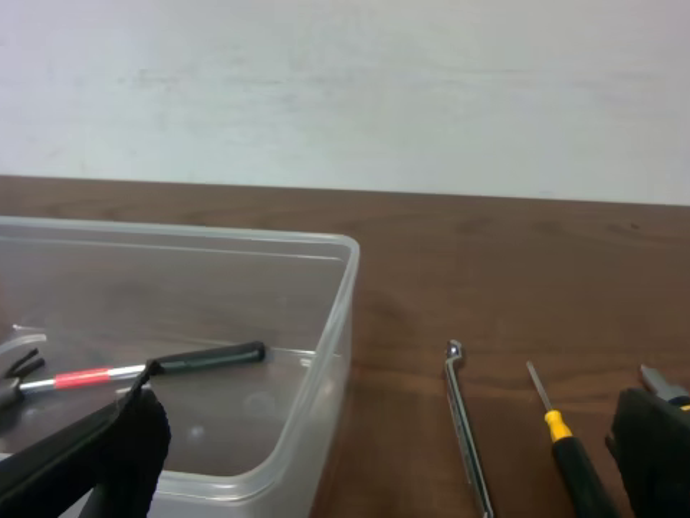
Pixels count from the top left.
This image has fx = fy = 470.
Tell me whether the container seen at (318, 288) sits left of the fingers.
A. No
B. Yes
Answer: B
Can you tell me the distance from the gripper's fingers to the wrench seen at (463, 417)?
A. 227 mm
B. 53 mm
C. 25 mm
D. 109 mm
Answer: A
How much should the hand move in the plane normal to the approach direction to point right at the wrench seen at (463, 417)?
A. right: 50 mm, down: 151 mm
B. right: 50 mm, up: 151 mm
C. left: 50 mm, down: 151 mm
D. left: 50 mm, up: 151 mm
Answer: A
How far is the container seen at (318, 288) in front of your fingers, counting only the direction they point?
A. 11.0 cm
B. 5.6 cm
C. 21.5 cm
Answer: C
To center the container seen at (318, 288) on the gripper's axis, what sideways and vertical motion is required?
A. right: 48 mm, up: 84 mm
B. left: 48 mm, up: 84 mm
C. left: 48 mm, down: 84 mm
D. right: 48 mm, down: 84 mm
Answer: C
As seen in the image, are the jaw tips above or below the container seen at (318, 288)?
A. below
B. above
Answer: A
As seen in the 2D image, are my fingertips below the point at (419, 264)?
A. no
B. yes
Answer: B
